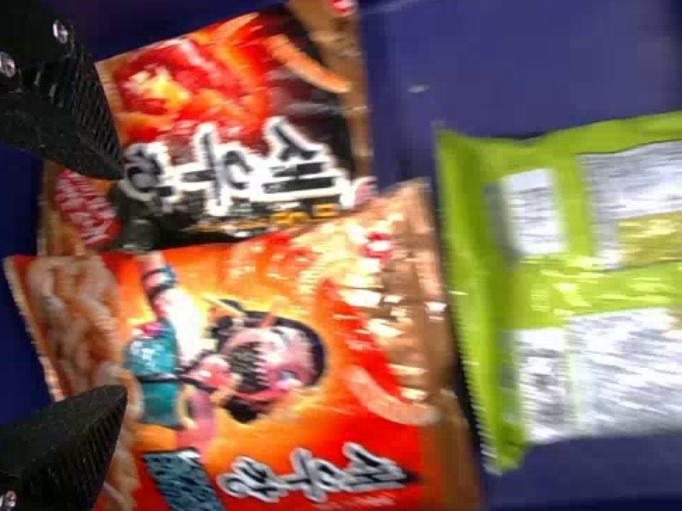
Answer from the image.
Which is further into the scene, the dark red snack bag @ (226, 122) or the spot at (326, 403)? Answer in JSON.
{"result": "dark red snack bag @ (226, 122)"}
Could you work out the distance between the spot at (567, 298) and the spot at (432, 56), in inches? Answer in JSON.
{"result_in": 6.8}
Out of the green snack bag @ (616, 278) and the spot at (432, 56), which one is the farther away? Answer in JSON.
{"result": "spot at (432, 56)"}
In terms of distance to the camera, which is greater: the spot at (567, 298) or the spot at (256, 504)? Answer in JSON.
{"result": "spot at (256, 504)"}
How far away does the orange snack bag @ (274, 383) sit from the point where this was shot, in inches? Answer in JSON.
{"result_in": 10.1}
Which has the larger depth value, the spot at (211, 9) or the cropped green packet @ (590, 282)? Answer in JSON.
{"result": "spot at (211, 9)"}
